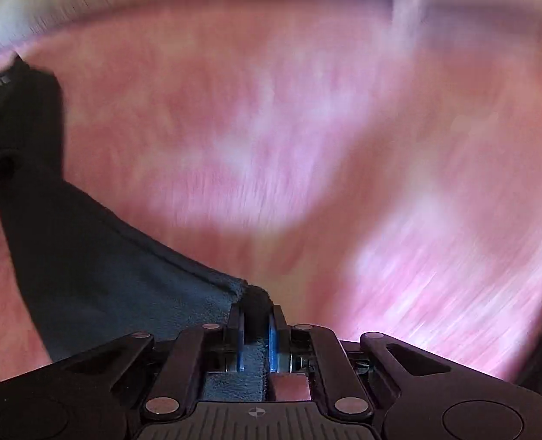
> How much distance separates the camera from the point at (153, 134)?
From where the picture was taken, the point at (153, 134) is about 26.3 cm away.
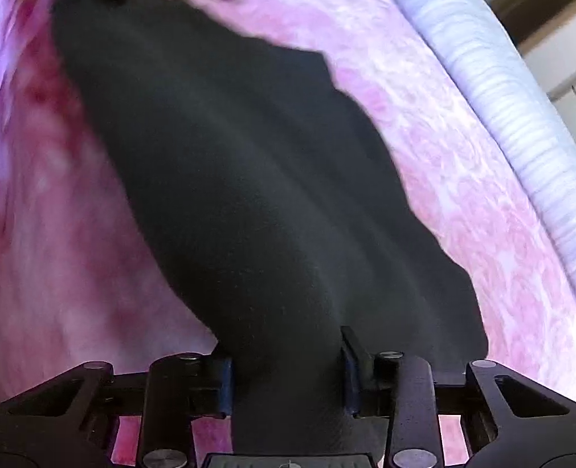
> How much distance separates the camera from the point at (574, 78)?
From where the picture was taken, the point at (574, 78) is about 146.6 cm away.
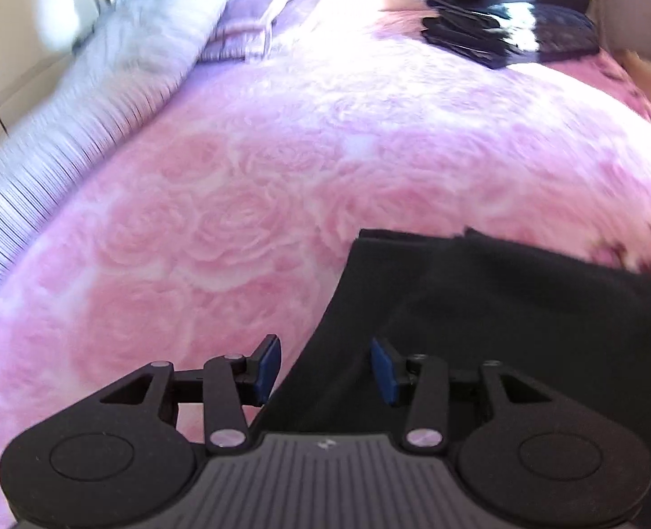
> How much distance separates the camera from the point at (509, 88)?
From where the picture was taken, the point at (509, 88) is about 36.6 cm away.
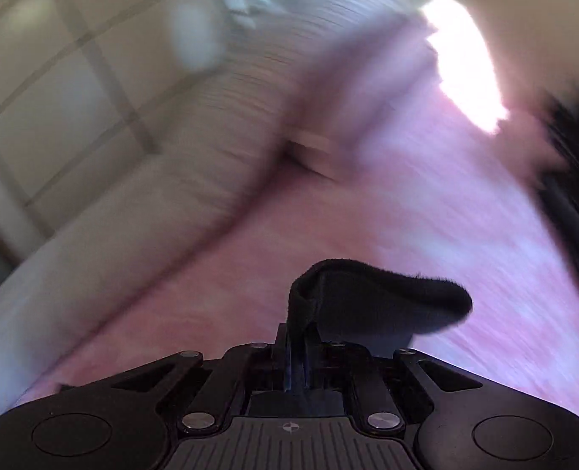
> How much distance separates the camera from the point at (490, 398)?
From where the picture was taken, the point at (490, 398) is about 5.5 cm away.
